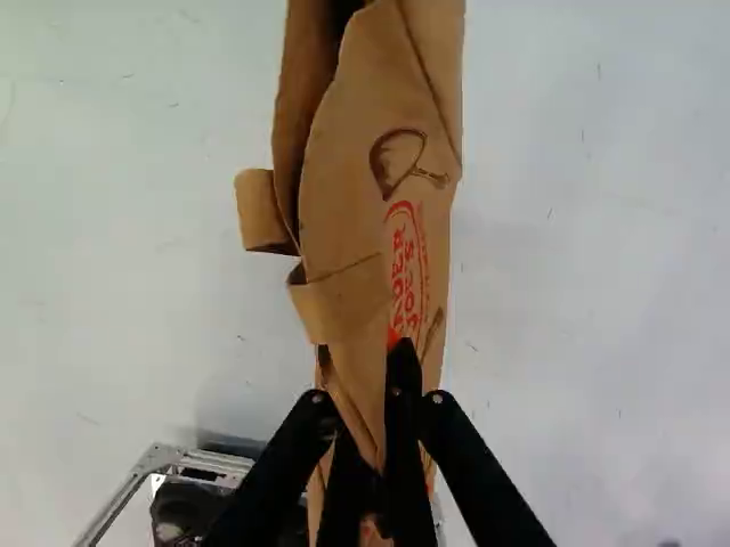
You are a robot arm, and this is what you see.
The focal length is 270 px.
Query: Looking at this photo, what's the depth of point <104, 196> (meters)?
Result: About 0.413 meters.
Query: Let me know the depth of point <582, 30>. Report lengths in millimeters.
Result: About 348 millimeters.
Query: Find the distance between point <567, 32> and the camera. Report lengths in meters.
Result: About 0.349 meters.
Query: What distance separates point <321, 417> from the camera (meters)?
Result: About 0.121 meters.
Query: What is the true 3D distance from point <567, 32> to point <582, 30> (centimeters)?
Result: About 2.1 centimeters.
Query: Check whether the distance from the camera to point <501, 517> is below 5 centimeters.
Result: No.
